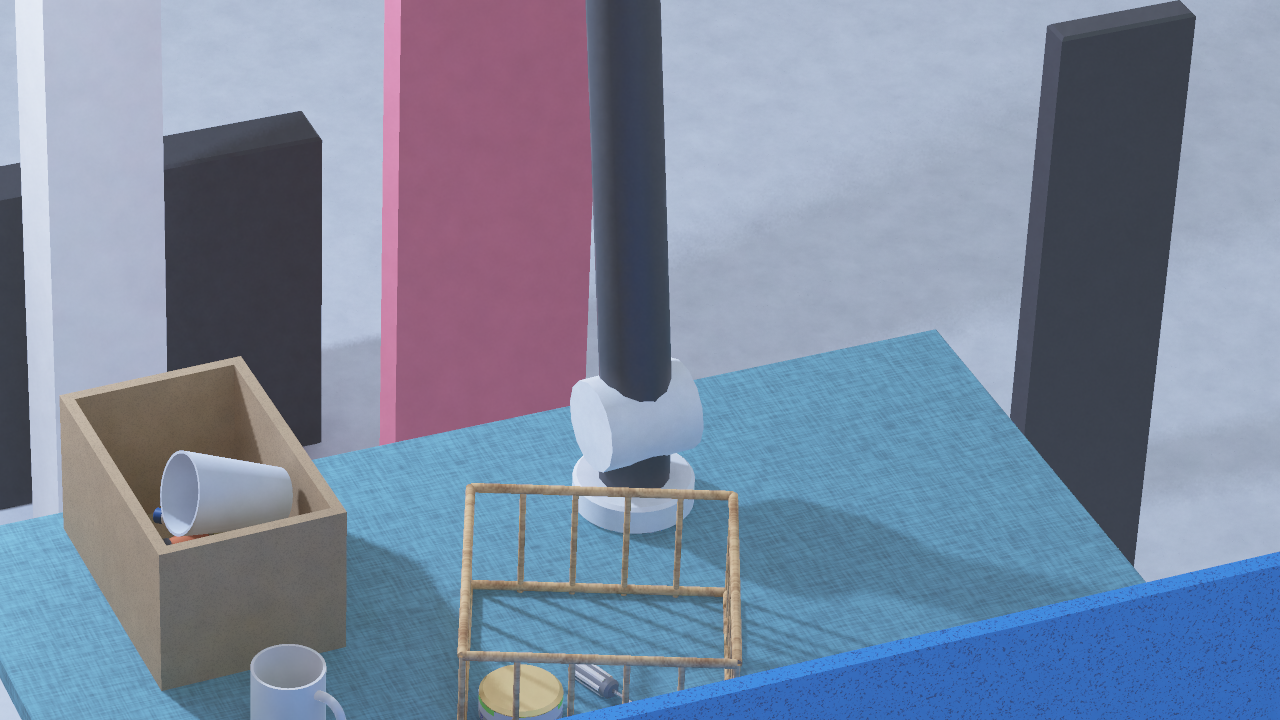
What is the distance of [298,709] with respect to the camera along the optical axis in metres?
5.064

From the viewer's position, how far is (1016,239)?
7506 mm

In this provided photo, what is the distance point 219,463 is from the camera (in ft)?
17.016

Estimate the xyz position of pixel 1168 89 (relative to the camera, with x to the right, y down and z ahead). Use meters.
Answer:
(0.639, -0.327, 6.203)

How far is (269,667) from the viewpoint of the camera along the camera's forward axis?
511.4 centimetres

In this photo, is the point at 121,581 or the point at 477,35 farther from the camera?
the point at 477,35

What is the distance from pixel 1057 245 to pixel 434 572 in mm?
1214

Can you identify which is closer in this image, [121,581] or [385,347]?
[121,581]

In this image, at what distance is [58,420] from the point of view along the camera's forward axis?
6563 mm

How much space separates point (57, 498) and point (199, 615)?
1.522 m

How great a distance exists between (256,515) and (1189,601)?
0.955 m

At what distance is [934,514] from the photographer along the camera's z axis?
215.82 inches

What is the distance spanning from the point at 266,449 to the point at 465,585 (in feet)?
1.057

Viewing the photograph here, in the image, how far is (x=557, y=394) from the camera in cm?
659.2

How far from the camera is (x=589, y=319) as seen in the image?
7289mm

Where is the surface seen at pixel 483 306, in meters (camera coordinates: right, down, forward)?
(-0.197, -0.067, 6.467)

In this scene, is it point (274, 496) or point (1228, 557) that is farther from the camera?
point (1228, 557)
